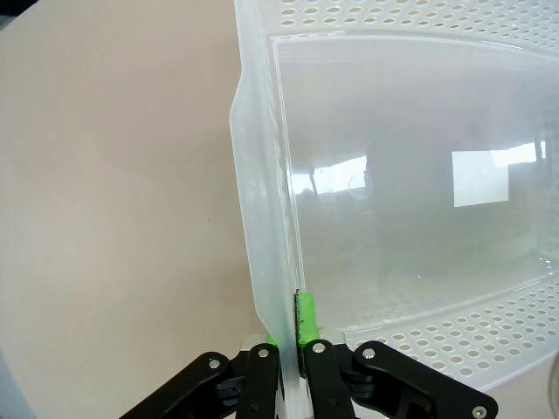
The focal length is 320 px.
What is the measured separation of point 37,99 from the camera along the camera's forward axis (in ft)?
0.738

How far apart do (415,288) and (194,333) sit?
17.7 centimetres

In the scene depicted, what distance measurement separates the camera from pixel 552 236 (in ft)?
0.635

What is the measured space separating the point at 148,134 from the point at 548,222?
1.076 feet

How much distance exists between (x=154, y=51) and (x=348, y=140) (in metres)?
0.161

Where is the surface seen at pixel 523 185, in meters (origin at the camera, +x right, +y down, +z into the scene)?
(0.186, -0.022, 0.189)

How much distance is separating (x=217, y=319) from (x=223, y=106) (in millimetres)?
161

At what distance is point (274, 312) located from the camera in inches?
4.39

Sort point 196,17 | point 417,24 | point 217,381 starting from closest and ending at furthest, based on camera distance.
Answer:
point 217,381 → point 417,24 → point 196,17

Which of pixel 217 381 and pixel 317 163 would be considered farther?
pixel 317 163

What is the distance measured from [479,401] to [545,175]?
0.711 feet

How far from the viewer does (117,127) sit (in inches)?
8.70

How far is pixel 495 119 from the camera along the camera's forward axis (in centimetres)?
18.4

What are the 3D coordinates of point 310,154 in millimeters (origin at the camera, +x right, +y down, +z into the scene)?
(20, -37, 196)

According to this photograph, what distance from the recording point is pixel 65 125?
0.227 m

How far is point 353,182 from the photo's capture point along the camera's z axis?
19.7 centimetres

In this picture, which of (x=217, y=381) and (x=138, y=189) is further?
(x=138, y=189)

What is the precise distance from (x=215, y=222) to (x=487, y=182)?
0.200 meters

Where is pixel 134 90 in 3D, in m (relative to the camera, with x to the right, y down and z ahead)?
(-0.112, -0.096, 0.215)

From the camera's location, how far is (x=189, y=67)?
0.679ft

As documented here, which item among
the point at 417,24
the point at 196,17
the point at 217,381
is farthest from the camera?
the point at 196,17

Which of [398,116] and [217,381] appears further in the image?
[398,116]

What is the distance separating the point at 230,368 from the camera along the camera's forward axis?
0.098m
